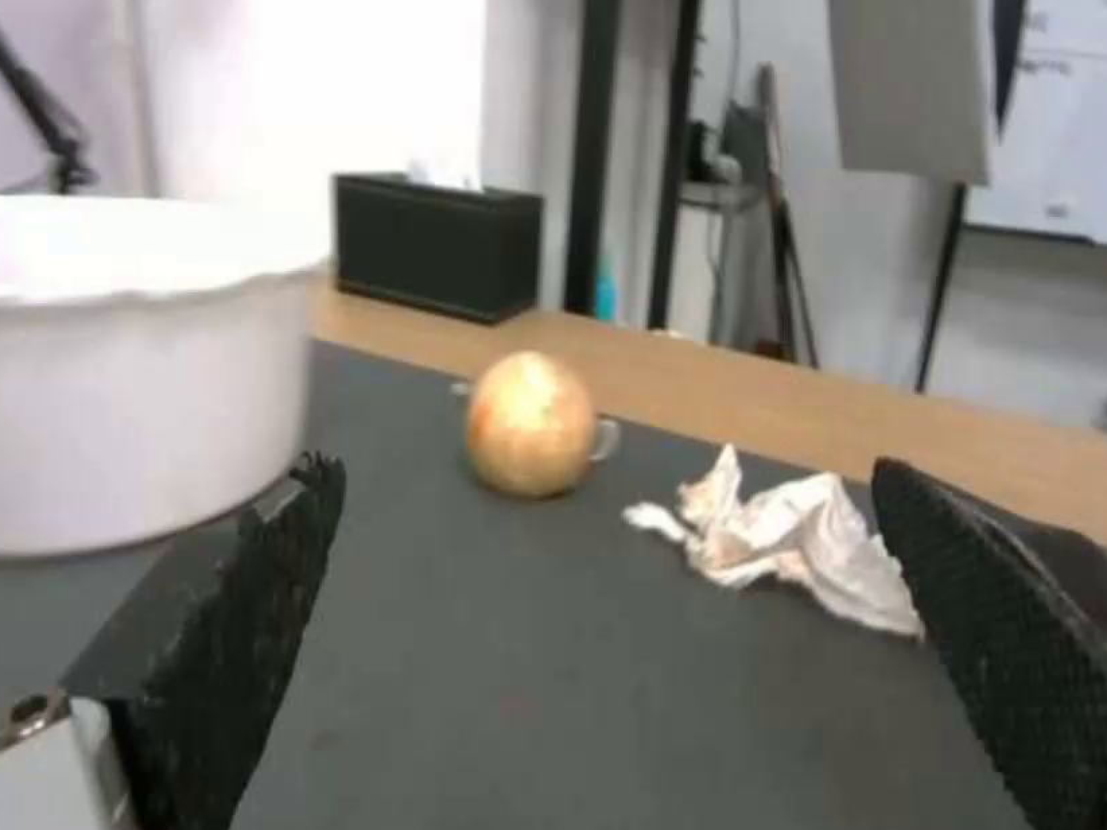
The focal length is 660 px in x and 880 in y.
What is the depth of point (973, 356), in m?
2.55
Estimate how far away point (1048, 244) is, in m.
2.37
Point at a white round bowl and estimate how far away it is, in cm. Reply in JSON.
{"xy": [94, 365], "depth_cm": 26.1}
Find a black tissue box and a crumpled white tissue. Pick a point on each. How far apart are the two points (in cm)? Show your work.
Black tissue box: at (439, 245), depth ≈ 69.3 cm
Crumpled white tissue: at (780, 536), depth ≈ 32.8 cm
Gap across the image ≈ 31.7 cm
Depth gap = 69.3 − 32.8 = 36.5 cm
Total distance = √(gap across the image² + depth gap²) = √(31.7² + 36.5²) = 48.3 cm
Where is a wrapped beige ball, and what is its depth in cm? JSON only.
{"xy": [531, 425], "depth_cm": 36.2}
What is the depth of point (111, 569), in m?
0.28
